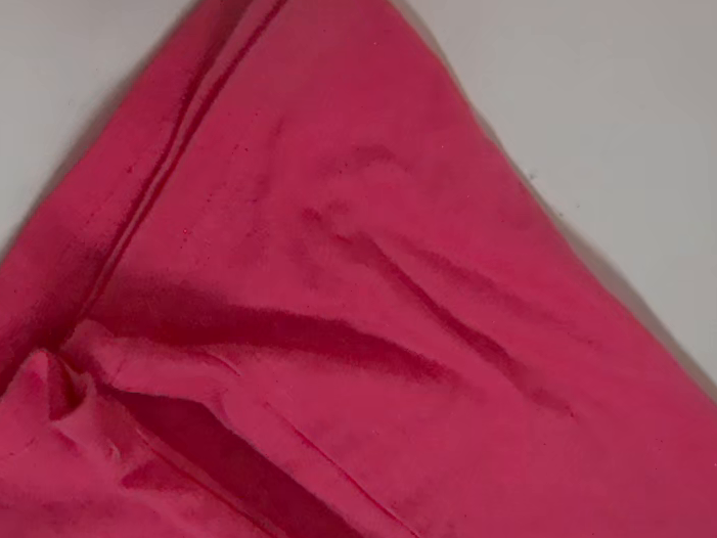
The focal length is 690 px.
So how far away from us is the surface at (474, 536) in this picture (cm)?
about 29.0 cm
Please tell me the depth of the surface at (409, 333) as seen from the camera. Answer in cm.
about 24.9 cm
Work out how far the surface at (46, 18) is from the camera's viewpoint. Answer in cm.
about 16.1 cm
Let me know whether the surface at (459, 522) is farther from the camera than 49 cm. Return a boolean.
false
